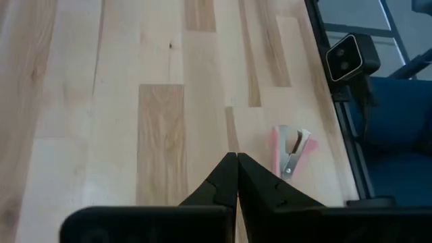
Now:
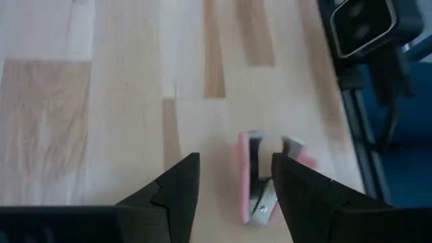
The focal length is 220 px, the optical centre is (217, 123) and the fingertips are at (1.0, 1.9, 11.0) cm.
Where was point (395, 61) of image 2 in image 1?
[365, 84]
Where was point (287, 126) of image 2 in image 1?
[300, 123]
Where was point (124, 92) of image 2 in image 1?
[203, 103]
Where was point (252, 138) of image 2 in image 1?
[281, 129]
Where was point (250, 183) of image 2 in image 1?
[280, 155]
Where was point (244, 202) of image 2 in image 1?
[276, 166]
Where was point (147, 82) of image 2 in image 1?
[215, 97]
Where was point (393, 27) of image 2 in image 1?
[361, 64]
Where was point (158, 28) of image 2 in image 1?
[219, 63]
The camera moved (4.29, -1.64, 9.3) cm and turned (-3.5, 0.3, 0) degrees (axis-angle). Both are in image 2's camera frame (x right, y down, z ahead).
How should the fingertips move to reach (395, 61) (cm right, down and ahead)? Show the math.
In image 1: (365, 84)
Lens distortion: small
Without the rotation = (365, 84) rotated by (3.5, -0.3, 0) degrees = (365, 70)
Disparity in x = 365 - 395 = -30 px
Pixels from centre = 365 - 217 = 148 px
Depth = (focal length * move right - pixels from centre * move ahead) / disparity = (220 * 4.29 - 148 * 9.3) / (-30) = (943.8 - 1376.4) / (-30) = -432.6 / (-30) = 14.4 cm
Right of the camera: about 11.8 cm
Down from the camera: about -4.2 cm
Offset = (right, down, depth) - fingertips = (11.8, -4.2, 14.4) - (1.0, 1.9, 11.0) = (10.8, -6.1, 3.4) cm
Between the fingers? no
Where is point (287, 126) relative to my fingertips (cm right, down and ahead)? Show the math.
In image 1: (300, 123)
Lens distortion: small
Without the rotation = (300, 123) rotated by (3.5, -0.3, 0) degrees = (299, 110)
Disparity in y = 110 - 126 = -16 px
Pixels from centre = 110 - 123 = -13 px
Depth = (focal length * move down - pixels from centre * move ahead) / disparity = (220 * (-1.64) - (-13) * 9.3) / (-16) = (-360.8 - (-120.9)) / (-16) = -239.9 / (-16) = 15.0 cm
Right of the camera = (x - centre x) * depth / focal length = (287 - 217) * 15.0 / 220 = 4.8 cm
Down from the camera = (y - centre y) * depth / focal length = (126 - 123) * 15.0 / 220 = 0.2 cm
Offset = (right, down, depth) - fingertips = (4.8, 0.2, 15.0) - (1.0, 1.9, 11.0) = (3.8, -1.7, 4.0) cm
Between the fingers? no
